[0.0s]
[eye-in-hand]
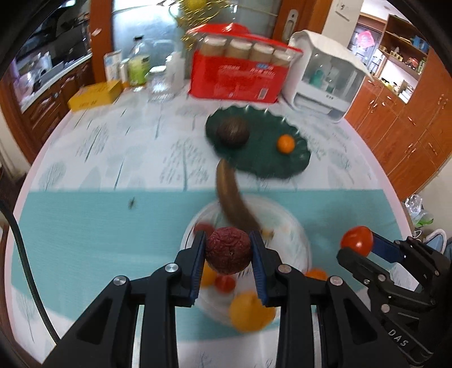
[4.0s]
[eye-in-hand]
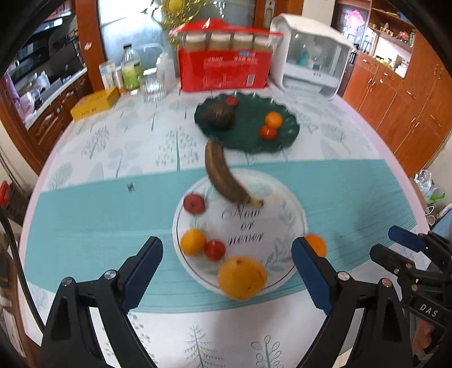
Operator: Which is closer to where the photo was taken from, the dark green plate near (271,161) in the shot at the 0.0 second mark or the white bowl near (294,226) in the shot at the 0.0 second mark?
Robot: The white bowl.
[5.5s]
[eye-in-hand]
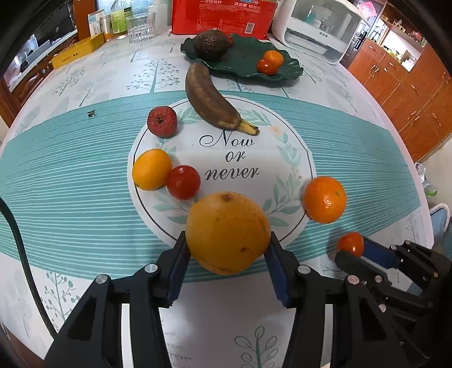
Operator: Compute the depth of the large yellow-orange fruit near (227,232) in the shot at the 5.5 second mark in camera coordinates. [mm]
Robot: 89 millimetres.
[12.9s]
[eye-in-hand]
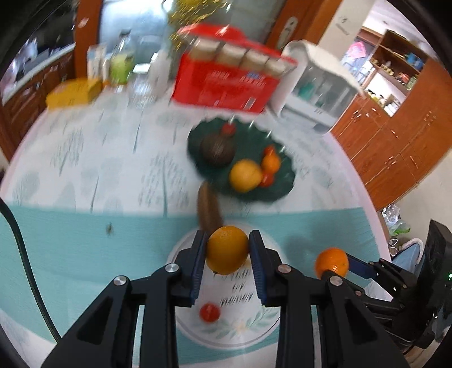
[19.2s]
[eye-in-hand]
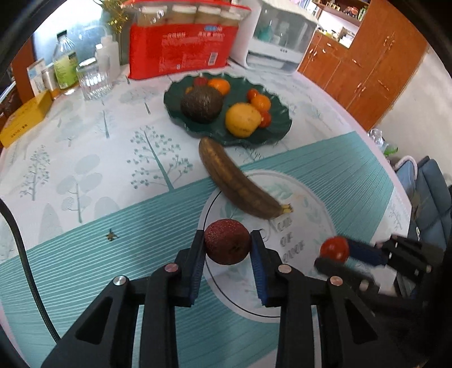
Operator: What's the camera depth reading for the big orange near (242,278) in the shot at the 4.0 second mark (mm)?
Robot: 163 millimetres.
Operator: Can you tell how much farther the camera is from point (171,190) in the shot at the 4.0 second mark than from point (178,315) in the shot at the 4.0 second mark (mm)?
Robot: 103 millimetres.
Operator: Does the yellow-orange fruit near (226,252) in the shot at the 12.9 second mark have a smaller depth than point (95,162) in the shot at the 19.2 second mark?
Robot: Yes.
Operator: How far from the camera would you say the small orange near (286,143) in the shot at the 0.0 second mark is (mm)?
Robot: 344 millimetres.
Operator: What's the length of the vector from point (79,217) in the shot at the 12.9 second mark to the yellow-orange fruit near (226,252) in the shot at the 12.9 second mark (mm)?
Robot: 244 millimetres.
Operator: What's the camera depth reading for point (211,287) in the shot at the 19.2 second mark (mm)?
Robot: 160 millimetres.
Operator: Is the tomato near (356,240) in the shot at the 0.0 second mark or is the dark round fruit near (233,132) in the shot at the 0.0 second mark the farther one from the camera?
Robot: The dark round fruit.
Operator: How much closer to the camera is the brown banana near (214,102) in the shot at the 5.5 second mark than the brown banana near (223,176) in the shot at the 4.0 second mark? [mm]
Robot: 95 millimetres.
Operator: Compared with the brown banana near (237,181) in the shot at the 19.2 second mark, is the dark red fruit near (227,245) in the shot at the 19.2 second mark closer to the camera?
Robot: Yes.
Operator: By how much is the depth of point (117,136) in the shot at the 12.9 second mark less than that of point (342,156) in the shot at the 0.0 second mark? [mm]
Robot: 122 millimetres.
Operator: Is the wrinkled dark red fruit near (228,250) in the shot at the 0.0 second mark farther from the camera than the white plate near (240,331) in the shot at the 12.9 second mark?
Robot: No.
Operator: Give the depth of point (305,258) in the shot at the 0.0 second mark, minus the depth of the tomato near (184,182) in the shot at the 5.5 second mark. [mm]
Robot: 114 millimetres.
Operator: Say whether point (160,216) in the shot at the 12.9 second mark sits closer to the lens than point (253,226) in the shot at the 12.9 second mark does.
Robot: Yes.
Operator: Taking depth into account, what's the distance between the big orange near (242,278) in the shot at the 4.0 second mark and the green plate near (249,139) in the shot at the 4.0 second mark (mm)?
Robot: 271 millimetres.
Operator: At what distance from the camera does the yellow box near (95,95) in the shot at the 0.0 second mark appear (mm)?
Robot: 361 millimetres.
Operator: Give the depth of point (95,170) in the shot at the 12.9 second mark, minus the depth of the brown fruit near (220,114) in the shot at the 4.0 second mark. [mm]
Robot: -69 millimetres.
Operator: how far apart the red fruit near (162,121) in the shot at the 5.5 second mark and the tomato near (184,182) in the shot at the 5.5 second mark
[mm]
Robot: 69 millimetres.
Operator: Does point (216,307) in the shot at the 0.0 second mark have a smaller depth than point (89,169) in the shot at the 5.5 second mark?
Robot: No.
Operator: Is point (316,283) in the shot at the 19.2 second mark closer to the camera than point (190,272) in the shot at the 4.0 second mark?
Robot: Yes.
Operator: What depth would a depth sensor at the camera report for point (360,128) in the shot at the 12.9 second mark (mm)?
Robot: 1445 millimetres.
